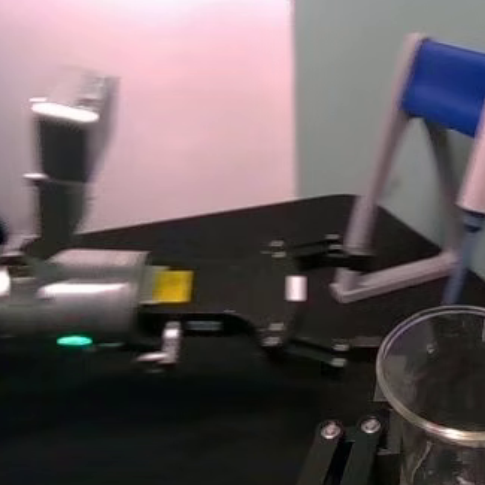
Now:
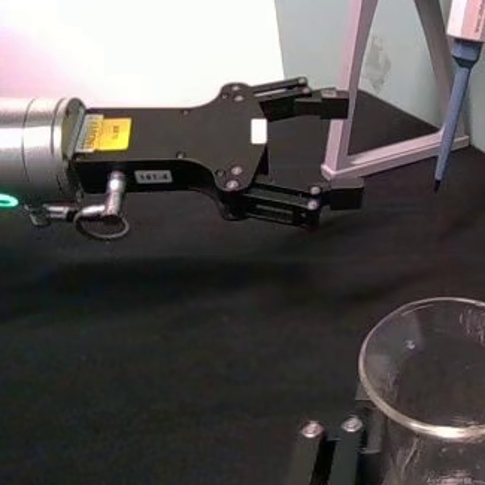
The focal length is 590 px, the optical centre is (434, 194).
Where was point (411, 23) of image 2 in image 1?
[423, 150]
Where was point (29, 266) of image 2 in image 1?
[65, 373]
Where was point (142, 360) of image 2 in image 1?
[170, 482]
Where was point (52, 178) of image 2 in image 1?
[122, 326]
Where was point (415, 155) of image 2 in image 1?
[420, 278]
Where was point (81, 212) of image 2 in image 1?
[141, 356]
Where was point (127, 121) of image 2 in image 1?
[186, 274]
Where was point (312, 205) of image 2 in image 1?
[336, 362]
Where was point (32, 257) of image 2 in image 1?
[67, 363]
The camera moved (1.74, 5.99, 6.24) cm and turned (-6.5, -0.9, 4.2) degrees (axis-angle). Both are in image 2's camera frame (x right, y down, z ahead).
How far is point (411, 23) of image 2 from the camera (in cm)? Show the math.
Match in image 1: (423, 150)
Lens distortion: small
Without the rotation = (423, 150) rotated by (6.5, 0.9, -4.2) degrees = (426, 83)
Shift in y = 83 - 23 = 60 px
Pixels from centre = 83 - 194 = -111 px
Depth = (focal length * move down - pixels from centre * move ahead) / shift = (590 * 5.99 - (-111) * 6.24) / 60 = (3534.1 - (-692.64)) / 60 = 4226.74 / 60 = 70.4 cm
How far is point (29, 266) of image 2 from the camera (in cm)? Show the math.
Match in image 1: (65, 373)
Lens distortion: too large to triangulate
Depth by eye ~ 43.8 cm
